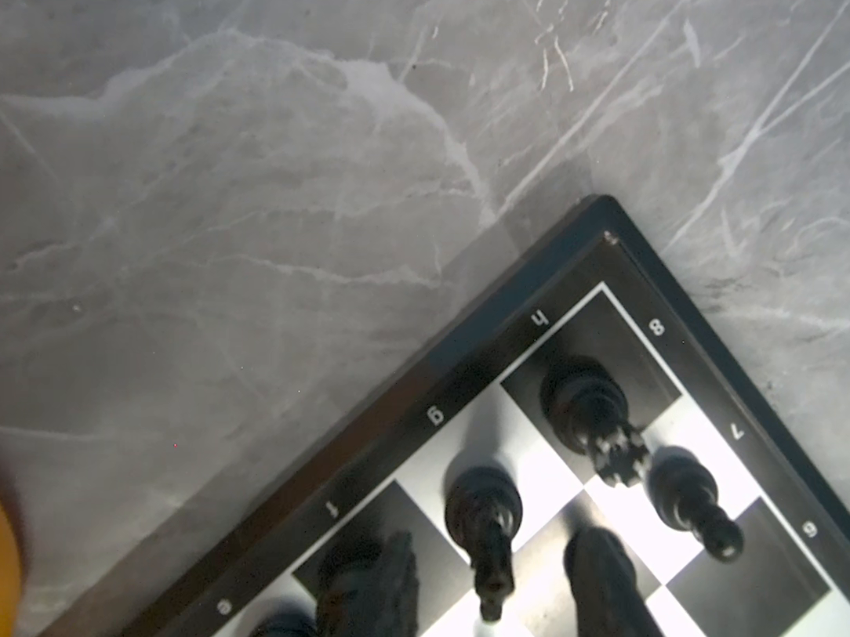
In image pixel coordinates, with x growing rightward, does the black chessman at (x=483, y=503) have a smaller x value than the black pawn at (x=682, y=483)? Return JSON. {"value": "yes"}
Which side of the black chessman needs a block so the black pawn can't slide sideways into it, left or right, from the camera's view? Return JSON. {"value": "right"}
